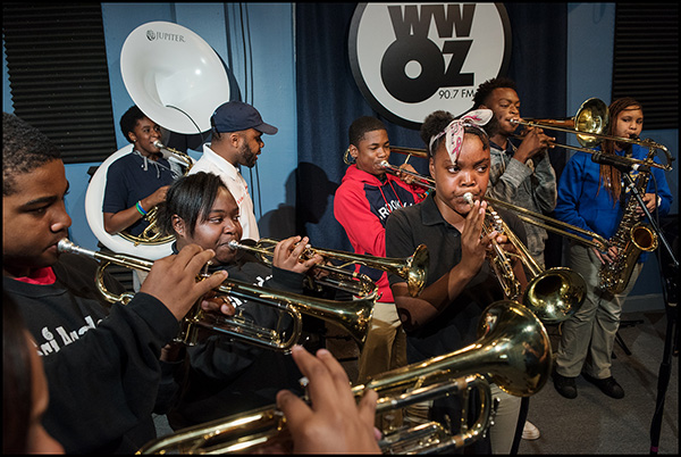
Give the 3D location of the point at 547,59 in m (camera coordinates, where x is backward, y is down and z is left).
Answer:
(-4.49, -1.61, -1.98)

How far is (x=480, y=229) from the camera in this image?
1856 millimetres

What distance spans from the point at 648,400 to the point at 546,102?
273 cm

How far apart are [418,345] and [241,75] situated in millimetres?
3226

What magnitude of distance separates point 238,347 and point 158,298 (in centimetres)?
60

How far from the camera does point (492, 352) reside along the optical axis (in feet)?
4.70

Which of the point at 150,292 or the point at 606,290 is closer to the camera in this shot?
the point at 150,292

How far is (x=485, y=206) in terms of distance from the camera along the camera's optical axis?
1937mm

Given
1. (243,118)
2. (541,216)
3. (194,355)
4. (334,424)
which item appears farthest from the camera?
(243,118)

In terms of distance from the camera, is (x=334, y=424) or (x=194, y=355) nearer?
(x=334, y=424)

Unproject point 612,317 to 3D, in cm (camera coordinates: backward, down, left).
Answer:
(-369, 70, -214)

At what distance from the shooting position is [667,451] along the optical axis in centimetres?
289

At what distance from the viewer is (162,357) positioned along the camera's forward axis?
160cm

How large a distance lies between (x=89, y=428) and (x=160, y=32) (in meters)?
3.29

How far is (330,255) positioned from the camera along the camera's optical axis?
7.55ft

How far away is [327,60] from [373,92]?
506 millimetres

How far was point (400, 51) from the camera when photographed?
4262 mm

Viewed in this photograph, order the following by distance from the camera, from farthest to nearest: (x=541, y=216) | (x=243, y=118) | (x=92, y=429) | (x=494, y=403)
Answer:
(x=243, y=118), (x=541, y=216), (x=494, y=403), (x=92, y=429)

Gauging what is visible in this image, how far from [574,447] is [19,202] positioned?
3263mm

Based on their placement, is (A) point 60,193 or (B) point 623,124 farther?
(B) point 623,124

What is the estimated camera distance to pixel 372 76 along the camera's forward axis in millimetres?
4281

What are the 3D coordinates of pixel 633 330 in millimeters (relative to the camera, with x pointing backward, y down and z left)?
(-4680, 1013, -2926)

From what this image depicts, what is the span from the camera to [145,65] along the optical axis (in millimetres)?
3650
